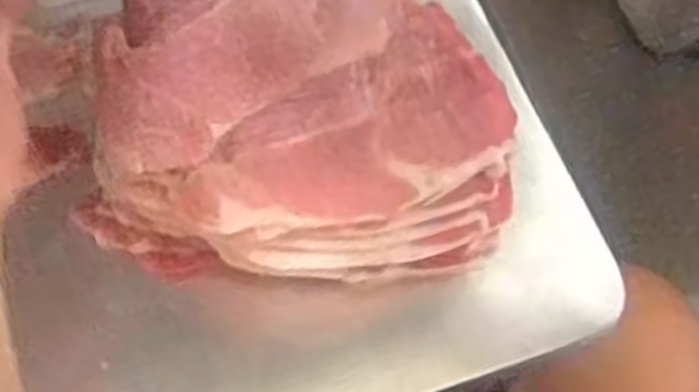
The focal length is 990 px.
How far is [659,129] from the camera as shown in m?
1.175

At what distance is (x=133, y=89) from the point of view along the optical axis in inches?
15.44

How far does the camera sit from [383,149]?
15.38 inches

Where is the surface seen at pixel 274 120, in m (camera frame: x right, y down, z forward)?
(-0.029, -0.030, 0.385)

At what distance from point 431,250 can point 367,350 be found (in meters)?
0.071

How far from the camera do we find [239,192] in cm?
38.1

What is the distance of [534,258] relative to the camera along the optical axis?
1.468 ft

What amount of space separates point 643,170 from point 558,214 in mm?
803

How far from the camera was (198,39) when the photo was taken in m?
0.394

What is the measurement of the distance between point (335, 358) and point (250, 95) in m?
0.136

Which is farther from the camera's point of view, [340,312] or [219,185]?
[340,312]

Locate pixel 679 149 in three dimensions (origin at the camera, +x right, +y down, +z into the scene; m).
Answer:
(0.392, -0.055, 1.160)

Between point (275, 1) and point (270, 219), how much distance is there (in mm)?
94

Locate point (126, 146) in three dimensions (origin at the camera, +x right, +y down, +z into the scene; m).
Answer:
(-0.087, -0.019, 0.388)

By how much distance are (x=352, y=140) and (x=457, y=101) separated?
4.7 centimetres

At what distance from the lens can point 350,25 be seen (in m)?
0.406

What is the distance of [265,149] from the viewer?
0.383m

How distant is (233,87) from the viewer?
390 millimetres

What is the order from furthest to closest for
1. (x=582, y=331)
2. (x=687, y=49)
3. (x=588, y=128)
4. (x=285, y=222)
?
(x=588, y=128) → (x=687, y=49) → (x=582, y=331) → (x=285, y=222)

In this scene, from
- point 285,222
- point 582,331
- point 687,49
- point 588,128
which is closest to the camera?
point 285,222

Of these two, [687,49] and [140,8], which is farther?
[687,49]

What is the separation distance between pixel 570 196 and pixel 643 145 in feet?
2.619

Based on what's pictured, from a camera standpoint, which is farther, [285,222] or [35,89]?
[35,89]
